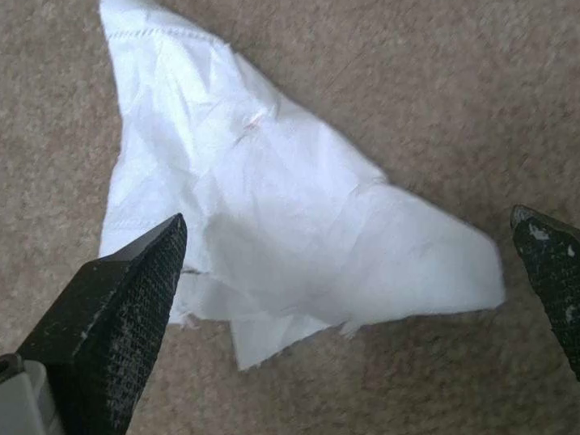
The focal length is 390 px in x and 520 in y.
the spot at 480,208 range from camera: 5.0 inches
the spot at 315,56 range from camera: 6.0 inches
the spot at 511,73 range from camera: 5.2 inches
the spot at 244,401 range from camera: 5.3 inches
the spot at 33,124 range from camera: 7.1 inches
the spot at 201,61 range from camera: 5.7 inches
